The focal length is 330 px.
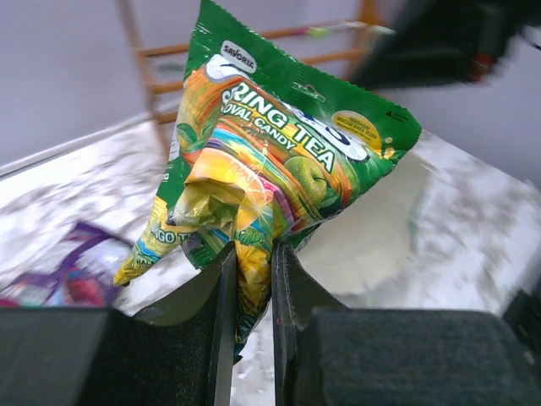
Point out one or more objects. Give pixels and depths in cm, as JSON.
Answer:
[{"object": "green-and-yellow snack packet", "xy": [279, 152], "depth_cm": 13.2}]

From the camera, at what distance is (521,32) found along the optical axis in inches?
7.84

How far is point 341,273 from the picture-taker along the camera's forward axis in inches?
19.02

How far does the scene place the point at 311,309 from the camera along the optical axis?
2.87 inches

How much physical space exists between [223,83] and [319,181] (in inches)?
2.52

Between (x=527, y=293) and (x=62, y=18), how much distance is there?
838 millimetres

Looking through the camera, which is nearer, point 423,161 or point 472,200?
point 472,200

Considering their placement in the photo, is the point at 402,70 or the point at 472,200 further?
the point at 472,200

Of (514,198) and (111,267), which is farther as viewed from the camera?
(514,198)

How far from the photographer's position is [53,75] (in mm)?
578

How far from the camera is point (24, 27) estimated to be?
51.4 centimetres

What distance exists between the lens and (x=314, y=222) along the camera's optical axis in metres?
0.14

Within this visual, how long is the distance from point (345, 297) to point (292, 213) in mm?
362

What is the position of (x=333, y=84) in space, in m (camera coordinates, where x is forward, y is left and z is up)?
(0.161, -0.029, 0.060)

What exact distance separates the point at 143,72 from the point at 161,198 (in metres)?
0.41

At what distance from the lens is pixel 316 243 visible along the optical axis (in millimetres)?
517

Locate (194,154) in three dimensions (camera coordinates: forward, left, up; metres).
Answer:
(0.169, 0.040, 0.027)

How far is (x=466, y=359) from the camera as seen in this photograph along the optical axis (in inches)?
1.18
